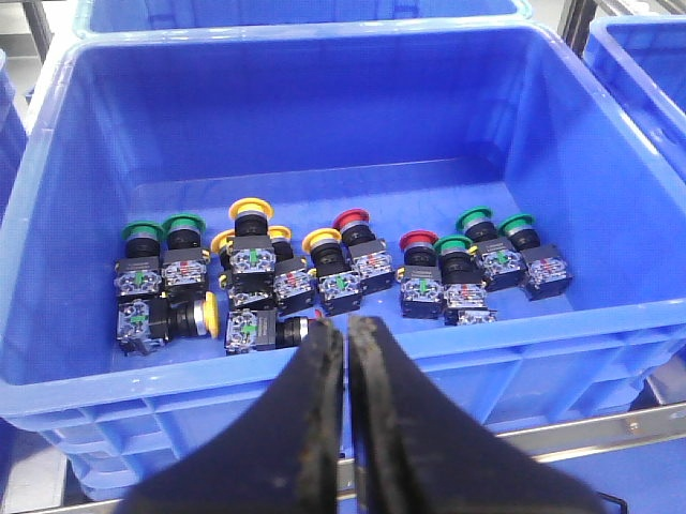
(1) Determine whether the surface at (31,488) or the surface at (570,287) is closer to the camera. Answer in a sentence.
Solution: Weighing the surface at (31,488) against the surface at (570,287) for camera distance, the nearer is the surface at (31,488).
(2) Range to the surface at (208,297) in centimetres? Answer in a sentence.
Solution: From the lens, the surface at (208,297) is about 43.0 centimetres away.
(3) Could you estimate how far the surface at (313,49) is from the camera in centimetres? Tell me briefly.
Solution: The depth of the surface at (313,49) is 46.7 centimetres.
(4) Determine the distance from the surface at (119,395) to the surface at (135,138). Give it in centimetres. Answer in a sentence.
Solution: The surface at (119,395) and the surface at (135,138) sit about 32.2 centimetres from each other.
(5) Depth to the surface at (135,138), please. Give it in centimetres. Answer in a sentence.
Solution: Measured from the camera, the surface at (135,138) is 50.4 centimetres away.
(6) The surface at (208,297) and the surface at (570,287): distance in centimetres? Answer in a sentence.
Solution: distance from the surface at (208,297) to the surface at (570,287) is roughly 31.7 centimetres
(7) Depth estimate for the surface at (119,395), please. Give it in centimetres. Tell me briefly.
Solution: The depth of the surface at (119,395) is 24.4 centimetres.
